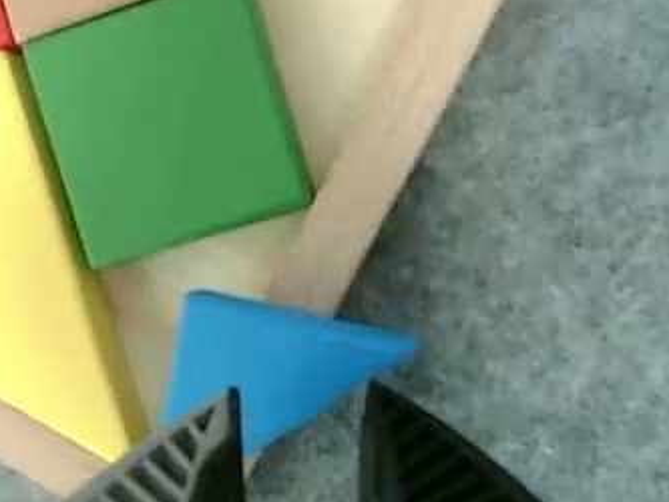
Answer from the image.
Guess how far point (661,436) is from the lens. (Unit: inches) 5.3 in
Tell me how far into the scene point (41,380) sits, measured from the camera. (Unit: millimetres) 142 mm
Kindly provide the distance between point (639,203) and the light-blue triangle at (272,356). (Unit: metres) 0.058 m
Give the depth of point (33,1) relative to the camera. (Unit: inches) 5.4 in
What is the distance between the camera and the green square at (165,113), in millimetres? 134 mm
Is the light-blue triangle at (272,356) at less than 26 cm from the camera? yes
